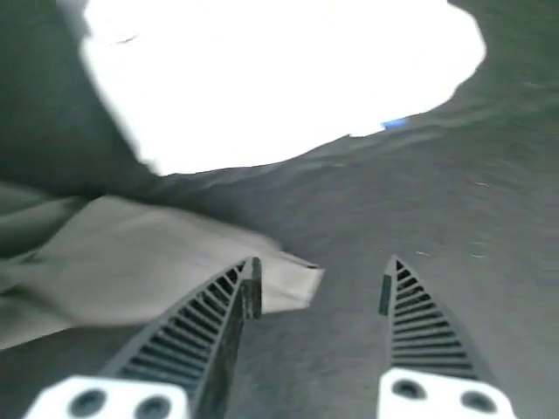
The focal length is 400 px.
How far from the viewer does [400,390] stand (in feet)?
0.25

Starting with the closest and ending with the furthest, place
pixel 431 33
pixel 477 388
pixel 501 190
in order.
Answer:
pixel 477 388
pixel 431 33
pixel 501 190

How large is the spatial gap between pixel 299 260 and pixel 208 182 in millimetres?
64

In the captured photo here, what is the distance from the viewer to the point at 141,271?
0.19 metres

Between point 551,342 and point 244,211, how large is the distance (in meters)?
0.19

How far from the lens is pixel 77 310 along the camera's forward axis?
193 mm

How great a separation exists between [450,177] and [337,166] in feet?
0.21

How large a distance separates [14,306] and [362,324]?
6.84 inches

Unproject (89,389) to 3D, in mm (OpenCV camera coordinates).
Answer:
(-35, 35, 75)

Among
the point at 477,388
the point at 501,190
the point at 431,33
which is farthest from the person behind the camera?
the point at 501,190

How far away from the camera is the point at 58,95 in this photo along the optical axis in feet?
0.68

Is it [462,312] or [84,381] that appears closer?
[84,381]

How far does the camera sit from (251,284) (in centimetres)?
12.0

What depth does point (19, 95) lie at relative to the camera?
8.11 inches

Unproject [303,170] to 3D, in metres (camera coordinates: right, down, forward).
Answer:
(0.016, -0.018, 0.218)

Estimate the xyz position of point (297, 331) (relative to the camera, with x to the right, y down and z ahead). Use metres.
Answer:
(0.012, 0.067, 0.210)

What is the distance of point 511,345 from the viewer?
22.0 cm

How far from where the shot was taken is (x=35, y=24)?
0.21 meters

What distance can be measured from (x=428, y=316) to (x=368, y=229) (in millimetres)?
119

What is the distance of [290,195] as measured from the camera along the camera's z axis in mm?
216

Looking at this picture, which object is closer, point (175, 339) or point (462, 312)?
point (175, 339)

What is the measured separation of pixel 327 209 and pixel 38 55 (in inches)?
6.82
